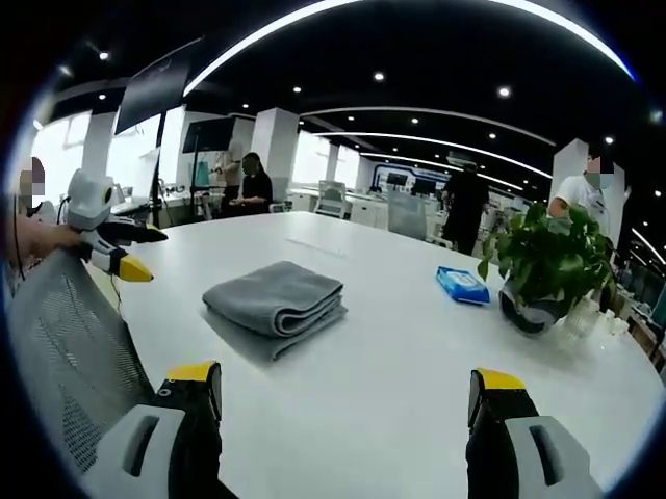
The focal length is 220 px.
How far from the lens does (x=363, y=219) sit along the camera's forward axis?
275.4 centimetres

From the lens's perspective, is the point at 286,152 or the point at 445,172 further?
the point at 445,172

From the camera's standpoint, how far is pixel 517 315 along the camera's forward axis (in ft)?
1.244

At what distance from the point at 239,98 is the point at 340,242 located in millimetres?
3985

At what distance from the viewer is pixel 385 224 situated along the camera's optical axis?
8.723 feet

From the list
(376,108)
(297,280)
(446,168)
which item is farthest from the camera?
(446,168)

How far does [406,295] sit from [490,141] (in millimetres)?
5035

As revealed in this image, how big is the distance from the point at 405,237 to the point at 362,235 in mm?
276

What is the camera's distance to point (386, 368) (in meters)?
0.256

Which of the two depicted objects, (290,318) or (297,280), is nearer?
(290,318)

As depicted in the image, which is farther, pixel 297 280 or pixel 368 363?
pixel 297 280

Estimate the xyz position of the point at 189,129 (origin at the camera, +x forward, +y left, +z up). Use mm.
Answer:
(1359, 1393, 1244)

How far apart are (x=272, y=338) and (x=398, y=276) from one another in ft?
1.297

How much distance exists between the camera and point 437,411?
0.190m

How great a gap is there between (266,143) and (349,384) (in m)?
3.961

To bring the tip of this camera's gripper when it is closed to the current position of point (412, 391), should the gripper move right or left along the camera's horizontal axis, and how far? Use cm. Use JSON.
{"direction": "right", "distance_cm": 7.2}

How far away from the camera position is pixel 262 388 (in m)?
0.197

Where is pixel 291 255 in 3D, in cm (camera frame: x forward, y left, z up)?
(59.8, 13.9, 2.7)

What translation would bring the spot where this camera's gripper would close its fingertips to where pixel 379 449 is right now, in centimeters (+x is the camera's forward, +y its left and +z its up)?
(1.8, -2.3, -11.4)

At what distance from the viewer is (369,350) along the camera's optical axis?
285 millimetres

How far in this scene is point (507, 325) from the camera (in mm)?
378

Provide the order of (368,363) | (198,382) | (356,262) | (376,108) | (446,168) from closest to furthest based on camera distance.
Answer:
(198,382), (368,363), (356,262), (376,108), (446,168)

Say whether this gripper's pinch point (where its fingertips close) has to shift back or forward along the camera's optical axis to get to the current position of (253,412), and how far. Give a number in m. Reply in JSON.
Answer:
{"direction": "forward", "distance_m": 0.038}

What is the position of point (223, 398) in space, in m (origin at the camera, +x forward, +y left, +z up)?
(0.169, 0.121, -0.136)

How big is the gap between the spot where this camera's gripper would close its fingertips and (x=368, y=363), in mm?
154

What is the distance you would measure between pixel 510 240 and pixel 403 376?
0.432 meters

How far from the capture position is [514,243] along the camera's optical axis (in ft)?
1.330
